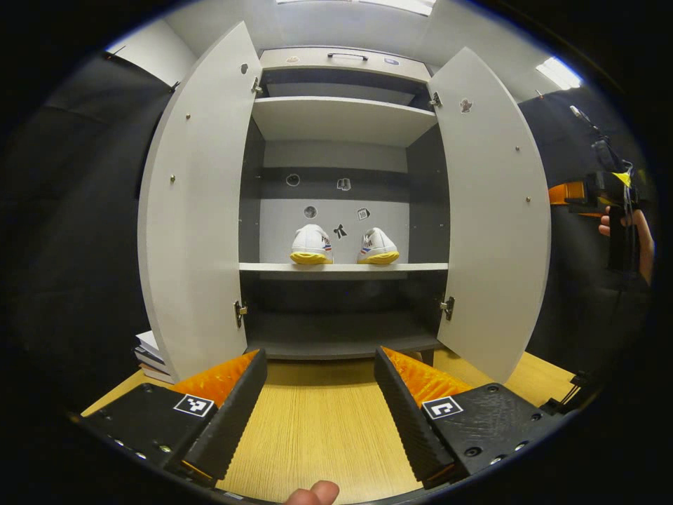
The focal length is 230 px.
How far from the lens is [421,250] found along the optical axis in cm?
62.0

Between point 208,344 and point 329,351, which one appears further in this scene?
point 329,351

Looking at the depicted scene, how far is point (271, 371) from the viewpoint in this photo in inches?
20.45

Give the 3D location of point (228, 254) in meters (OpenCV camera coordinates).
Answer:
(-0.193, 0.005, 0.371)

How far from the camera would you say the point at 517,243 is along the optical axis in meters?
0.267

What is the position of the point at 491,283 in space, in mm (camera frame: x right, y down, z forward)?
(279, 62, 329)

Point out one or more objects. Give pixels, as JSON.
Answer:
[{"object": "tall grey shoe cabinet", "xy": [342, 64]}]

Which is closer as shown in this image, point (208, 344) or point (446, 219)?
point (208, 344)

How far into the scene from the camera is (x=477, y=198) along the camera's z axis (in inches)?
14.24

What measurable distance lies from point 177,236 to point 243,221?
0.271 meters

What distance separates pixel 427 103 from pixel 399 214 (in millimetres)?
427

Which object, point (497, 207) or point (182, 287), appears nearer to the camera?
point (182, 287)

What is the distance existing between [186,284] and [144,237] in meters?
0.097

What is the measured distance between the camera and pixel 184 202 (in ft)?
0.701

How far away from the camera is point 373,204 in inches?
27.50

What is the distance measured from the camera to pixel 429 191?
55.7cm

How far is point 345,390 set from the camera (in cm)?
45.9

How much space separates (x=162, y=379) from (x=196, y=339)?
33.7cm
